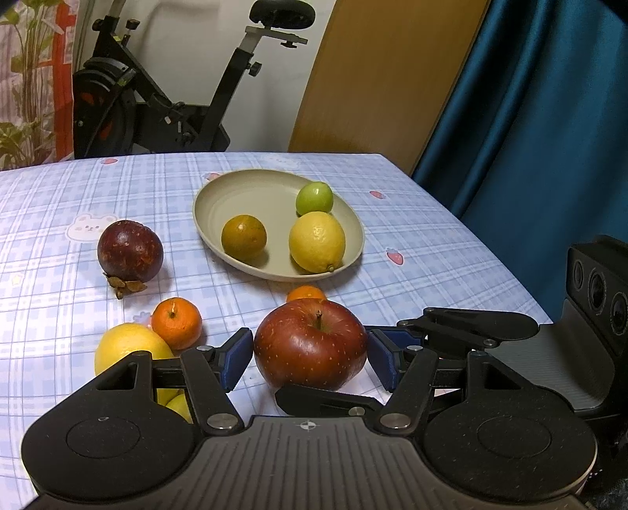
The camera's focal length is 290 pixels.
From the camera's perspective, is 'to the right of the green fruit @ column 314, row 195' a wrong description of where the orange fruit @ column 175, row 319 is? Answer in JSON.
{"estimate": "yes"}
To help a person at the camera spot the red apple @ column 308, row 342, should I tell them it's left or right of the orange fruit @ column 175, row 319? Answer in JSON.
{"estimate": "right"}
